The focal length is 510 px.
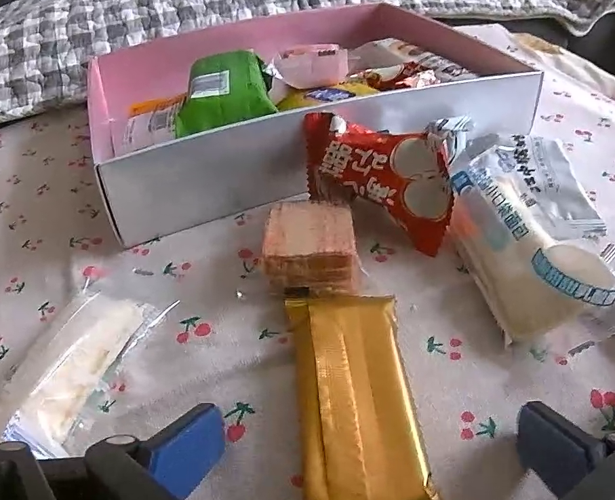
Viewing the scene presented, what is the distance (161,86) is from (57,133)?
8.8 cm

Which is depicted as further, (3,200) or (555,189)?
(3,200)

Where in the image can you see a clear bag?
(83, 349)

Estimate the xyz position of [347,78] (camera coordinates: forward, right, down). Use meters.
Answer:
(0.305, 0.023, -0.108)

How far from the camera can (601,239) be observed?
20.9 cm

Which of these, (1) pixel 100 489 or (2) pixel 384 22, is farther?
(2) pixel 384 22

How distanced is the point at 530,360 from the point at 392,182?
0.090m

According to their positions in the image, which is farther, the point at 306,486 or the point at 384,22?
the point at 384,22

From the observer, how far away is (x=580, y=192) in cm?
21.8

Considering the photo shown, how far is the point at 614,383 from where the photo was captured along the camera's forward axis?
148 mm

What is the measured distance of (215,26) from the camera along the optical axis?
1.189ft

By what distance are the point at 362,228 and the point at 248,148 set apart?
6.3cm

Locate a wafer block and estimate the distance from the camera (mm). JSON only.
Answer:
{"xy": [310, 244], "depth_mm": 187}

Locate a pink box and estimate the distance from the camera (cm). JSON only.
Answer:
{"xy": [227, 182], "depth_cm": 22.8}

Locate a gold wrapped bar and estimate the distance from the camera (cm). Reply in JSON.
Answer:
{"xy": [361, 410], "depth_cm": 13.8}

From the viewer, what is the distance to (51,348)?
0.537 ft

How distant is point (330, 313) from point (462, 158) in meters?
0.101

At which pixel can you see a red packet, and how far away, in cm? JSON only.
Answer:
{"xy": [381, 180], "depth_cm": 20.5}

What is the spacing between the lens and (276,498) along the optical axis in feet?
0.437

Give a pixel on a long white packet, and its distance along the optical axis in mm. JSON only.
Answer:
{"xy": [530, 254], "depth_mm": 172}

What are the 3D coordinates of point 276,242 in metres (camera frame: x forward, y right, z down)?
(0.189, -0.011, -0.003)

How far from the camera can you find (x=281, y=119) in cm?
22.0

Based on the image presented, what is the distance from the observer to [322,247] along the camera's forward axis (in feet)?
0.606
